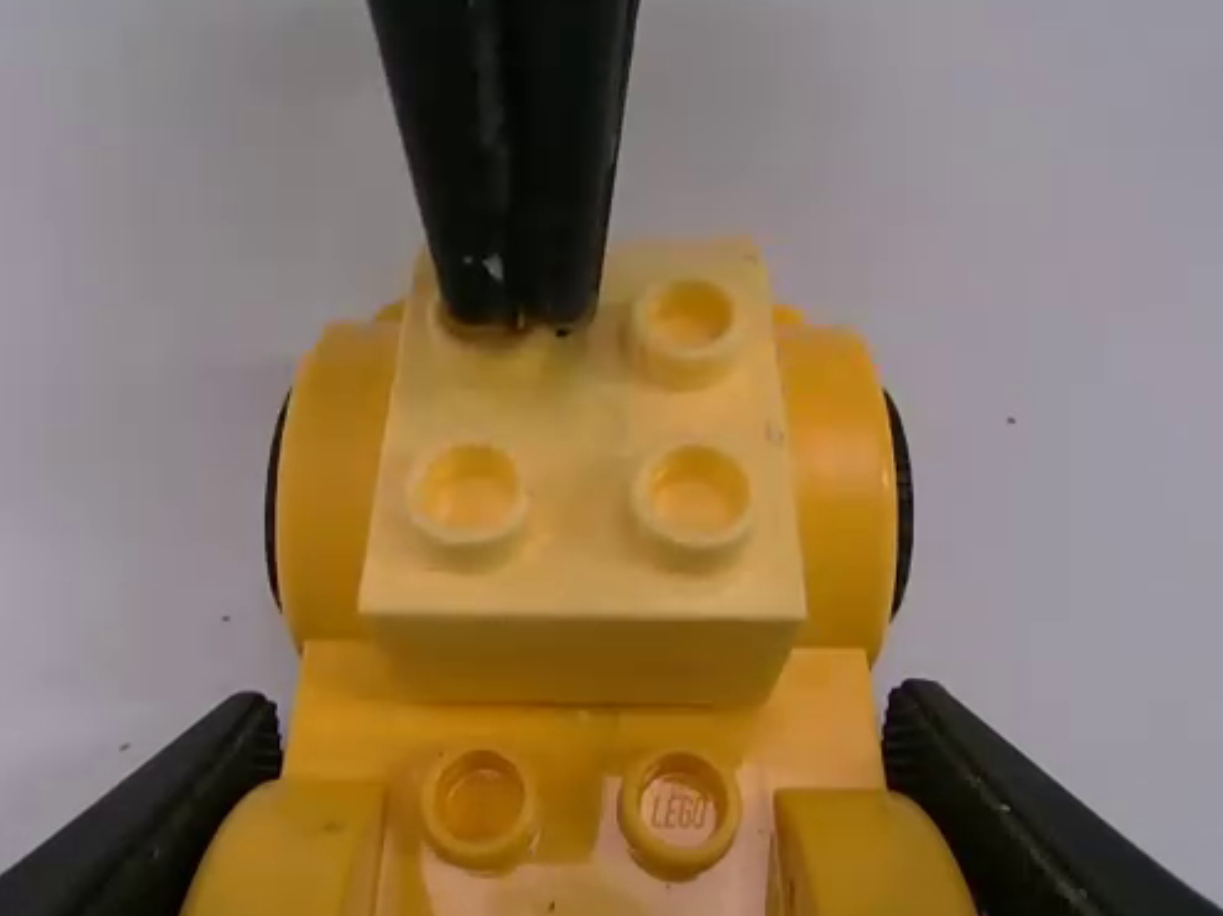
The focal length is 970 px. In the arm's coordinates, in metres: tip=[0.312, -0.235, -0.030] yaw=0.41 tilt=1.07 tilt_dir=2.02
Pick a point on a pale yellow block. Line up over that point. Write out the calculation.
Pale yellow block: at (580, 587)
Where the gripper would land: (580, 743)
Error right in the picture ≈ 0.003 m
Error up in the picture ≈ 0.001 m
Picture right, in the arm's axes = (cos(yaw), sin(yaw)) = (cos(0.41), sin(0.41)) = (0.917, 0.399)
Picture up, in the arm's axes = (-sin(yaw), cos(yaw)) = (-0.399, 0.917)
Move = error right · picture right + error up · picture up = 0.003 · (0.917, 0.399) + 0.001 · (-0.399, 0.917) = (0.002, 0.002) m
Target = tip + move = (0.312, -0.235) + (0.002, 0.002) = (0.314, -0.233) m
Distance to move = √(0.002² + 0.002²) = 0.003 m
Lined up before moving (within 0.02 m)? 0.003 < 0.02, so yes
